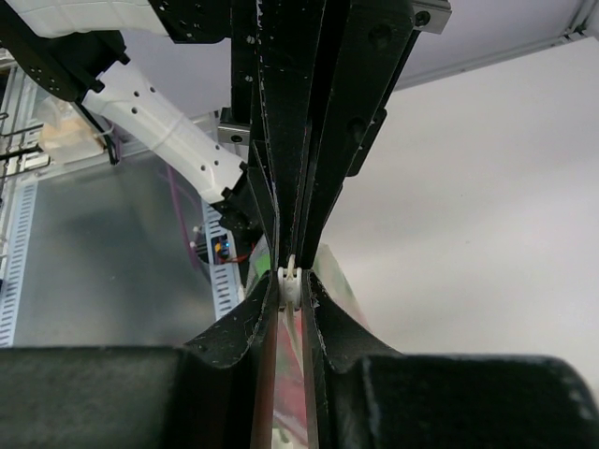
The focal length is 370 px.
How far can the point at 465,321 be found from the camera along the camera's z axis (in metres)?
0.515

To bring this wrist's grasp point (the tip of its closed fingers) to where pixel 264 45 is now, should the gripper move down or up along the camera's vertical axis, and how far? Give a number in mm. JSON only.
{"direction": "up", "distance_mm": 80}

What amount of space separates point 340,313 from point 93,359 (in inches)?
2.85

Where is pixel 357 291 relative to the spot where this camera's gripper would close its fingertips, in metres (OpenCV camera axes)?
(0.091, 0.077, 0.410)

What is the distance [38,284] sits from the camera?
0.637 m

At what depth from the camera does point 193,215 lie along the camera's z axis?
66.5 cm

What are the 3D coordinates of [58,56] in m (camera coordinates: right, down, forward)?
(-0.240, -0.170, 0.361)

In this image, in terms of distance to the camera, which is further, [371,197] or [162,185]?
[162,185]

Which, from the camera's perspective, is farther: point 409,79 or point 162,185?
point 409,79

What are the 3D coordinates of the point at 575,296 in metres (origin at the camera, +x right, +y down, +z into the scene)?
(0.388, 0.097, 0.509)

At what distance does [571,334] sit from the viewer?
1.601ft

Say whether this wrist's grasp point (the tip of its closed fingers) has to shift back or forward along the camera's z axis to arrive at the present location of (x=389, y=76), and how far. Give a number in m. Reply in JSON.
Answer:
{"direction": "back", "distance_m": 0.021}

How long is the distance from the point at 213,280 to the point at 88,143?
0.410 meters

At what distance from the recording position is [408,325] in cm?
52.4

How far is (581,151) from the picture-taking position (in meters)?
0.618

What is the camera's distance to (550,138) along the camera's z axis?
638 mm

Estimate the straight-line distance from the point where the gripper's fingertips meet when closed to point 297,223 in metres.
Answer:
0.022

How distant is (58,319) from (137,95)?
16.26 inches

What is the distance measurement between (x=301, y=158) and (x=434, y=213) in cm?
50.9

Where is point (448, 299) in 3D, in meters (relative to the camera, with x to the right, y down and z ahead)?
(0.218, 0.105, 0.532)

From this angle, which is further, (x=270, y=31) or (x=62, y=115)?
(x=62, y=115)

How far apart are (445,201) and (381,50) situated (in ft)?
1.744

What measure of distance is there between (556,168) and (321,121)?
25.01 inches

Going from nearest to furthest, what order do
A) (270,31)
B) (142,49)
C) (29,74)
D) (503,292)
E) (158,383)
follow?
(158,383), (270,31), (29,74), (503,292), (142,49)

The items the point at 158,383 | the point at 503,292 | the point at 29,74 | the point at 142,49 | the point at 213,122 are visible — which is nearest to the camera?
the point at 158,383

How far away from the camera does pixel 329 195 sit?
148 millimetres

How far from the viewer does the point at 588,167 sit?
60.2cm
